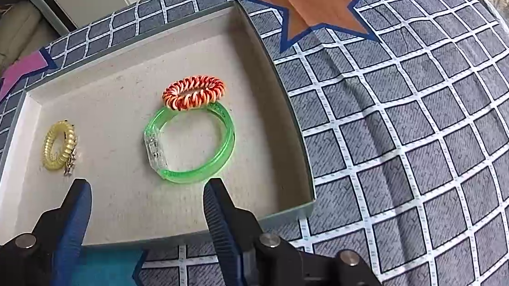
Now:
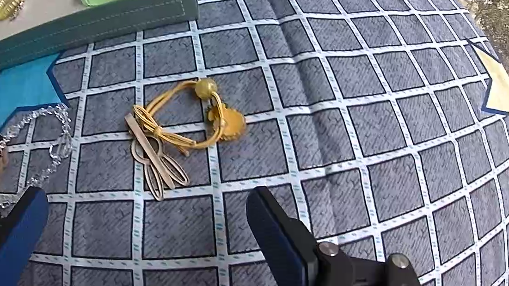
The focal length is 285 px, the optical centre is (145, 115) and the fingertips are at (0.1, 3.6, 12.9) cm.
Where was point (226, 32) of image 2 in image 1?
[342, 238]
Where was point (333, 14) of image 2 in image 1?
[446, 184]
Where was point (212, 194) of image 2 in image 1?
out of view
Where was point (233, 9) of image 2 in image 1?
[347, 197]
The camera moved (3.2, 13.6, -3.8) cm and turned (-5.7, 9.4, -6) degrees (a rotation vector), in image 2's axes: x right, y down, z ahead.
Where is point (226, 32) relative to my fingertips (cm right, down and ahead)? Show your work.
Match in image 1: (342, 238)
Lens distortion: too large to triangulate
Estimated depth: about 19.9 cm
Right of the camera: about 6.0 cm
Down from the camera: about -6.1 cm
Offset = (right, down, depth) - fingertips = (6.0, -6.1, 19.9) - (0.1, 3.6, 12.9) = (5.9, -9.7, 7.0) cm
Would the fingertips close on that exact spot? no
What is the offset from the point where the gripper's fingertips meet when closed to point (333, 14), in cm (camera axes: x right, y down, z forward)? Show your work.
Match in image 1: (446, 184)
Lens distortion: too large to triangulate
Estimated depth: about 18.1 cm
Right of the camera: about 15.0 cm
Down from the camera: about -8.0 cm
Offset = (right, down, depth) - fingertips = (15.0, -8.0, 18.1) - (0.1, 3.6, 12.9) = (14.9, -11.6, 5.2) cm
Would the fingertips close on that exact spot? no
